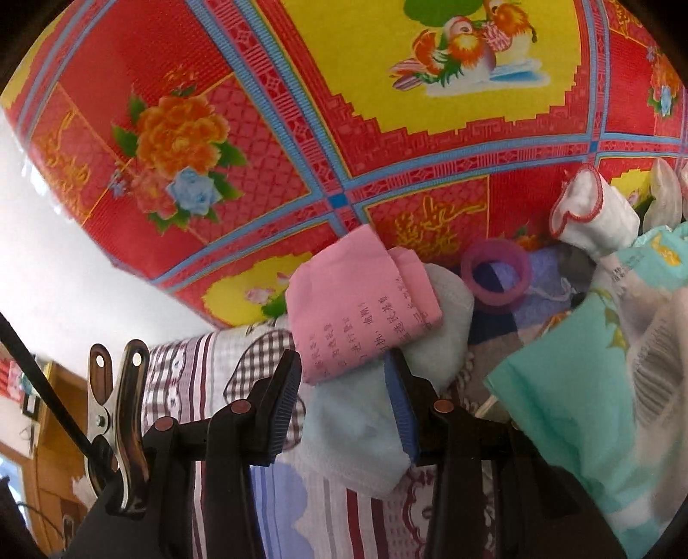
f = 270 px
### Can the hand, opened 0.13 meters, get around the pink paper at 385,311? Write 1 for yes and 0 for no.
1

